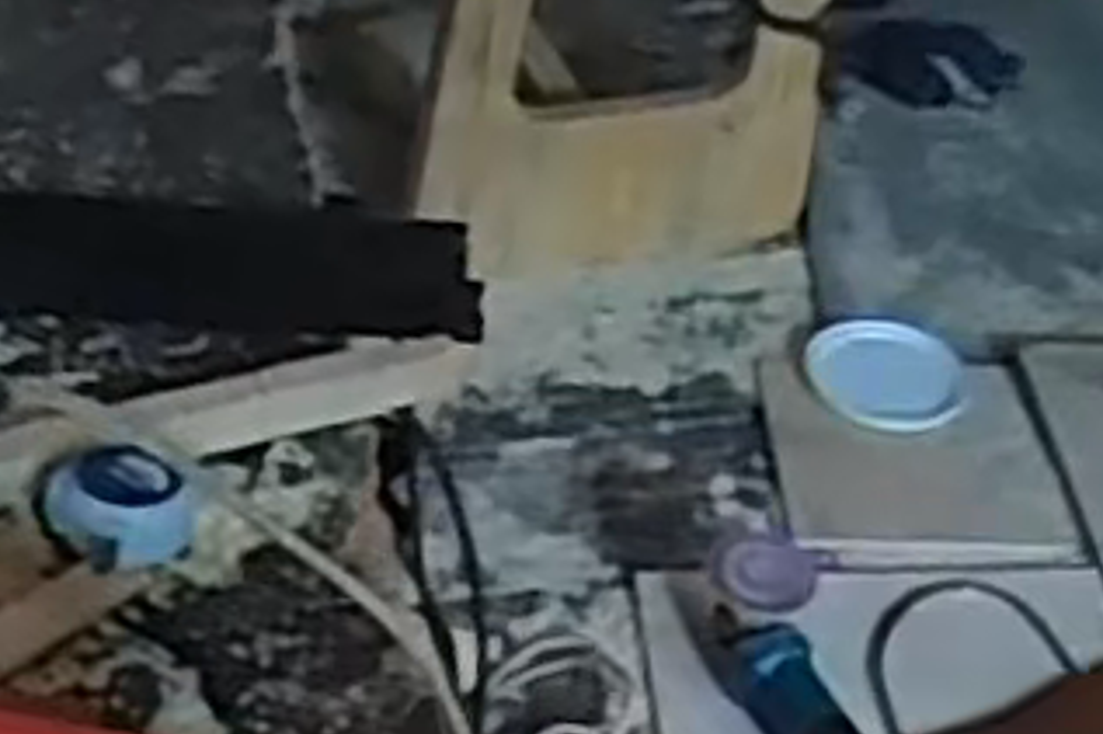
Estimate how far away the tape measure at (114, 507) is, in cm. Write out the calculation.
Opposite edges: (33, 507), (198, 507)
Physical size ~ 6.4 cm
Size in the image = 198 - 33 = 165 px
Focal length ~ 2040 px
Distance = focal length * physical size / size in the image = 2040 * 6.4 / 165 = 79.1 cm
